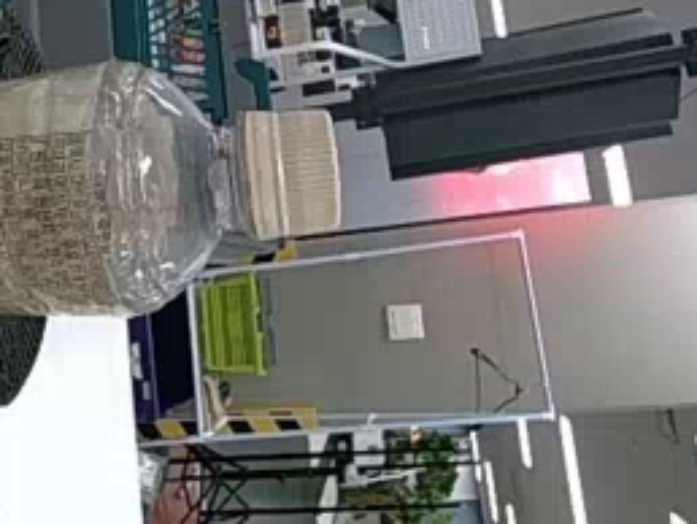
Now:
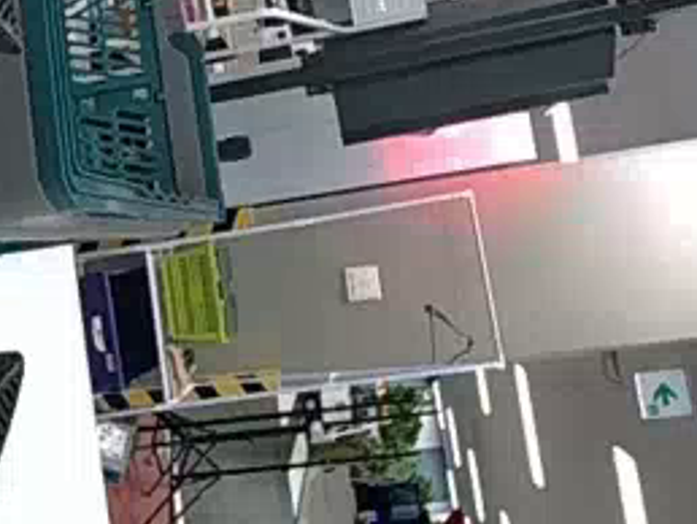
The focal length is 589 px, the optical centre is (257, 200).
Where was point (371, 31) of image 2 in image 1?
[425, 66]
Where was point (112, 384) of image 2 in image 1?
[147, 414]
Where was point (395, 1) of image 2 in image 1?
[449, 37]
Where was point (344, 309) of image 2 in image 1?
[385, 348]
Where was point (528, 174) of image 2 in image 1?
[579, 217]
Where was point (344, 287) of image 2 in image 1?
[385, 325]
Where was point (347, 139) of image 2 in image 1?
[396, 173]
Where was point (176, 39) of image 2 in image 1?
[242, 65]
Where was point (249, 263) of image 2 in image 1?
[290, 297]
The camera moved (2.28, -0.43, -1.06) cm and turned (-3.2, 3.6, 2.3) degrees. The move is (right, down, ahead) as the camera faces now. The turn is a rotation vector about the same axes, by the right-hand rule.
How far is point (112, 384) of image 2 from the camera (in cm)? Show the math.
Same point in image 1: (147, 414)
Lens distortion: small
Without the rotation = (147, 414) rotated by (3.2, -3.6, -2.3) degrees = (119, 385)
Parallax in x = 119 - 112 = 7 px, too small to triangulate
Estimated depth ≈ 174.0 cm
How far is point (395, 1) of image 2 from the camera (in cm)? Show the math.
Same point in image 1: (449, 37)
Lens distortion: small
Without the rotation = (449, 37) rotated by (3.2, -3.6, -2.3) degrees = (404, -3)
Parallax in x = 404 - 395 = 9 px, too small to triangulate
Estimated depth ≈ 153.8 cm
